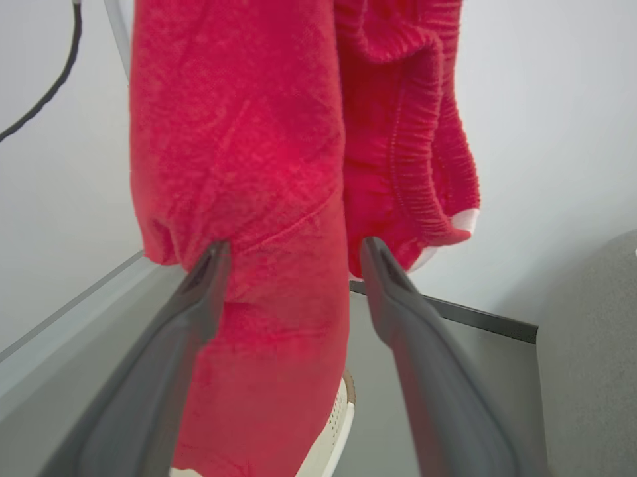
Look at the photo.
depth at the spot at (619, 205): 18.4 inches
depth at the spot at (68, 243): 22.8 inches
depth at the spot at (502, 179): 20.0 inches
